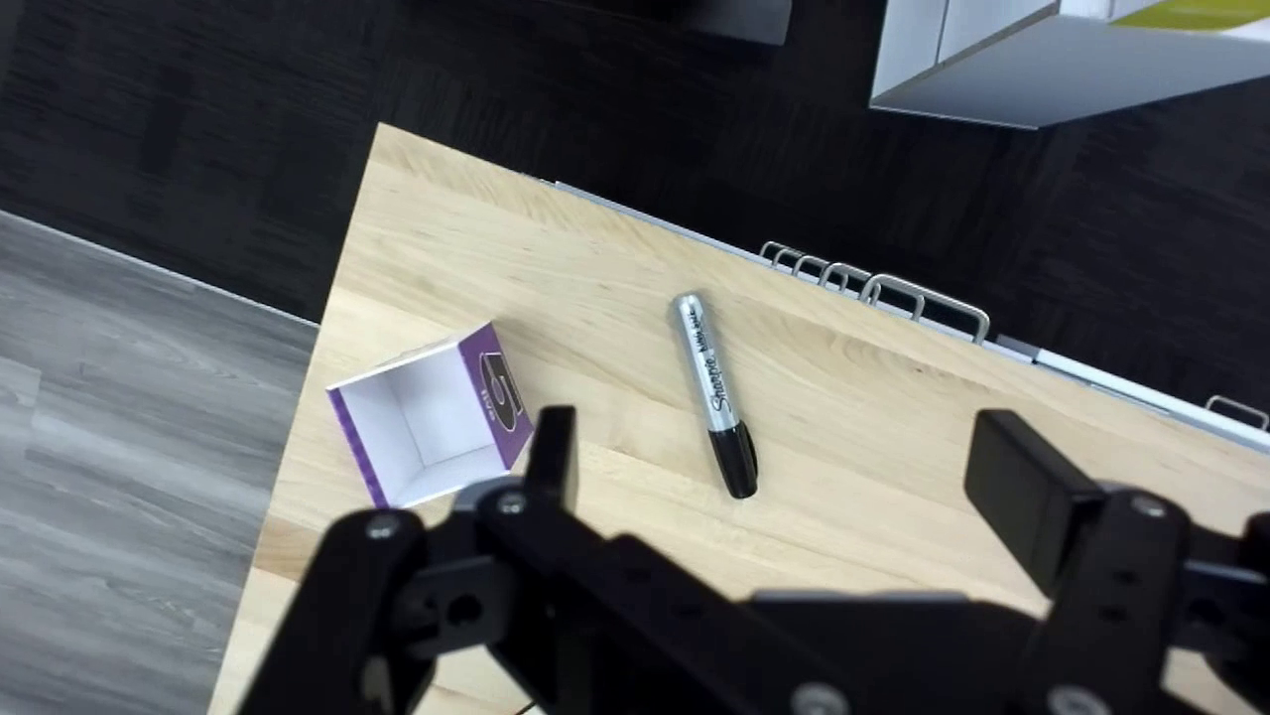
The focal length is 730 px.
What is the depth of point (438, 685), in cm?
53.7
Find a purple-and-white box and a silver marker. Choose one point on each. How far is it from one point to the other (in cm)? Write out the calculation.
Purple-and-white box: pixel (437, 412), depth ≈ 48.6 cm
Silver marker: pixel (713, 387), depth ≈ 46.0 cm
Difference across the image ≈ 18.3 cm
Depth difference = 48.6 - 46.0 = 2.6 cm
Straight-line distance = √(difference across the image² + depth difference²) = √(18.3² + 2.6²) = 18.5 cm
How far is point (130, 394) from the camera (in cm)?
145.3
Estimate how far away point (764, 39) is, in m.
1.234
